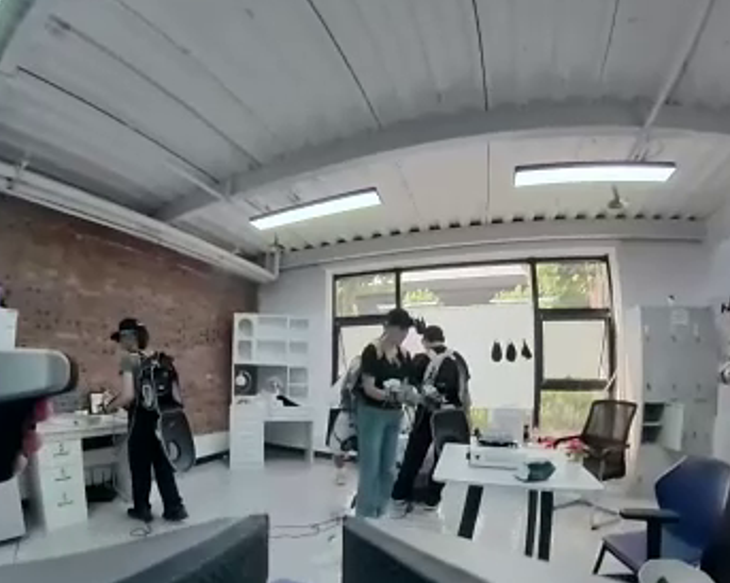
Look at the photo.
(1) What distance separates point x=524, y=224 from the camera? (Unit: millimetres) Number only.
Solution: 3846
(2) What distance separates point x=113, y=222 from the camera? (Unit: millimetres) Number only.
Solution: 2557
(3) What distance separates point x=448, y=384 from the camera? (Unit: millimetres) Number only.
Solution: 2579
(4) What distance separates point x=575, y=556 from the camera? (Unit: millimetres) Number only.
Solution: 1606
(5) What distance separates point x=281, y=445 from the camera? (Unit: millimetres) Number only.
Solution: 4236
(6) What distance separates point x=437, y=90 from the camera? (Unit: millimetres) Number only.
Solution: 2040
